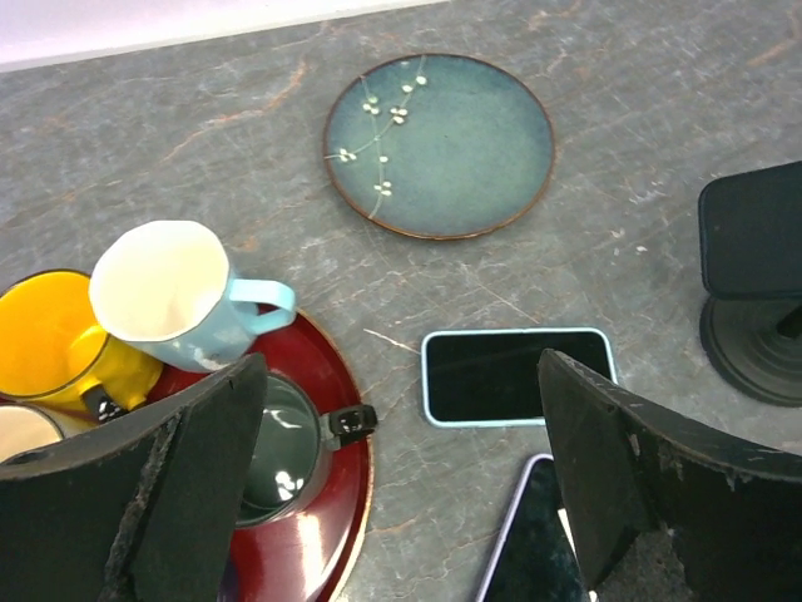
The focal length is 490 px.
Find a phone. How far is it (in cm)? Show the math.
Pixel: (480, 373)
Opposite edges: (517, 330), (520, 424)
Size in the image = sqrt((520 - 517)^2 + (424 - 330)^2) = 94 px
True size: about 7.4 cm
Distance from the camera = focal length * true size / size in the image = 490 * 7.4 / 94 = 38.6 cm
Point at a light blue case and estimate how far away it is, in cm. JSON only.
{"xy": [505, 331], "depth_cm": 39.6}
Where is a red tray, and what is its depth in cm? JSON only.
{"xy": [296, 558], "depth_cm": 33.8}
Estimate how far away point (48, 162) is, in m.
0.469
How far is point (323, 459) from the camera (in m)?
0.302
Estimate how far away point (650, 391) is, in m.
0.389
